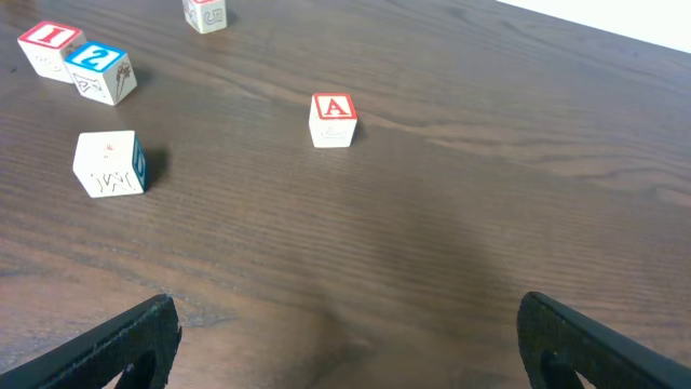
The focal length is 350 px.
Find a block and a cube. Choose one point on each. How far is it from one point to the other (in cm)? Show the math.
Block: at (49, 42), depth ≈ 24.9 cm
Cube: at (99, 65), depth ≈ 24.5 cm
Gap in the image plane ≈ 4.3 cm
Depth gap = 24.9 - 24.5 = 0.4 cm
Total distance = √(gap in the image plane² + depth gap²) = √(4.3² + 0.4²) = 4.3 cm
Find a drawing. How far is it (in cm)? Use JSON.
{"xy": [212, 17], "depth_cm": 33.4}
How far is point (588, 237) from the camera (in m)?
0.276
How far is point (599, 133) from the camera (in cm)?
36.3
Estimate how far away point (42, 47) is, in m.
0.247
